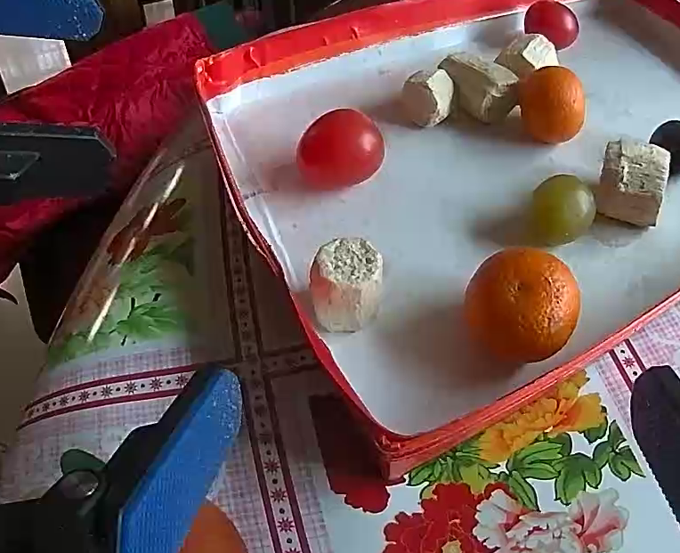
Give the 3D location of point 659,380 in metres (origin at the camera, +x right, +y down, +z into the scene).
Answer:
(0.062, 0.022, 0.093)

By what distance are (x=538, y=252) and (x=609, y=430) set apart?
0.06 metres

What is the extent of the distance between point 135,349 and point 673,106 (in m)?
0.29

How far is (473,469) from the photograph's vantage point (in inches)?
6.10

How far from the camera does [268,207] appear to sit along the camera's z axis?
0.22m

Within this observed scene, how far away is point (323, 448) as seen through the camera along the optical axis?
16.3 centimetres

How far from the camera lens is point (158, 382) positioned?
0.18 meters

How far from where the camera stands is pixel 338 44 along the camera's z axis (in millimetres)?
270

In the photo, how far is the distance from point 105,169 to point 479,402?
0.13 m

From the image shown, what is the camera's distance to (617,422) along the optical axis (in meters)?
0.16

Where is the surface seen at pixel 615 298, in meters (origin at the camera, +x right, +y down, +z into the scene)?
(0.101, 0.010, 0.184)

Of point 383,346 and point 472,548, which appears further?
point 383,346

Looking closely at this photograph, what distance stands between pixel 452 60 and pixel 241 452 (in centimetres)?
19.5

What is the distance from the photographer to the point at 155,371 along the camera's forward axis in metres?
0.18

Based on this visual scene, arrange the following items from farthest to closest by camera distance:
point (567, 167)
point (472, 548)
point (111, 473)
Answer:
point (567, 167) → point (472, 548) → point (111, 473)

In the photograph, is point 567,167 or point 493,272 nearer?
point 493,272

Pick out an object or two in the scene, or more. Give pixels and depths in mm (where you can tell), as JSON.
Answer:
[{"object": "chunk", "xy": [344, 285], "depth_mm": 165}, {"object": "green grape", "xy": [562, 211], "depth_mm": 187}, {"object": "dark round fruit", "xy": [678, 145]}]

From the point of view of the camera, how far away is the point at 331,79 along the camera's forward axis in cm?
27.4
